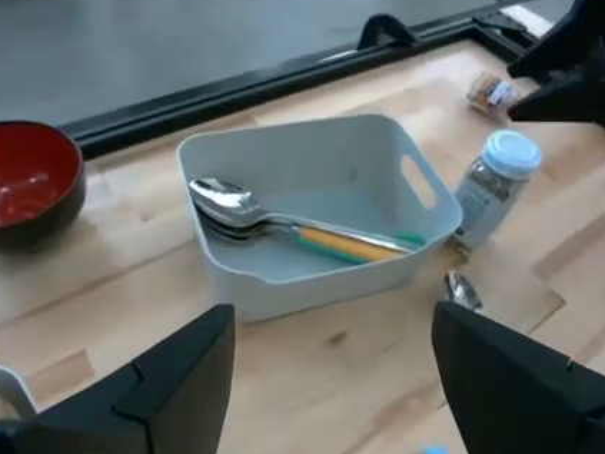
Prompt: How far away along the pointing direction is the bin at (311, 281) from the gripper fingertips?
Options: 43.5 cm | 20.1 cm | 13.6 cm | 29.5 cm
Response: 20.1 cm

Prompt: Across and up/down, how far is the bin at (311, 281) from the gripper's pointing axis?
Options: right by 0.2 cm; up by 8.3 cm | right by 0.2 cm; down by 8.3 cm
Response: right by 0.2 cm; down by 8.3 cm

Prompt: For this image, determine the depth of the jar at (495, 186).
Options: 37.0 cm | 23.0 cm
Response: 37.0 cm

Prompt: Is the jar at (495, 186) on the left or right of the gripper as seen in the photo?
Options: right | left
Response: right

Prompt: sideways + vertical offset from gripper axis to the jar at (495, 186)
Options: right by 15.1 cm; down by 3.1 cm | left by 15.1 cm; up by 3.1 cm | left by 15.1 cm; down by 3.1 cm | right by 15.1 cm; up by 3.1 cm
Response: right by 15.1 cm; down by 3.1 cm

